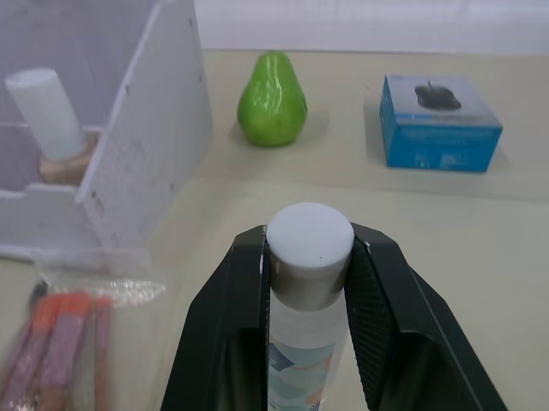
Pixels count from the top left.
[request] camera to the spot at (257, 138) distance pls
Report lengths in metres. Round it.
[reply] Roughly 0.32 m.
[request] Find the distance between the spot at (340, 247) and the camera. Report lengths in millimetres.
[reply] Roughly 81 mm.
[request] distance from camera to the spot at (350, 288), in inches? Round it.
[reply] Roughly 3 in.
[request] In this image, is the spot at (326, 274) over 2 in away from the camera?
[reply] Yep.
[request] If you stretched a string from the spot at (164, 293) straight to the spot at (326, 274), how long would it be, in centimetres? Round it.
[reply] Roughly 15 cm.
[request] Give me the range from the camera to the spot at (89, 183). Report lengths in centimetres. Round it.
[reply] Roughly 18 cm.
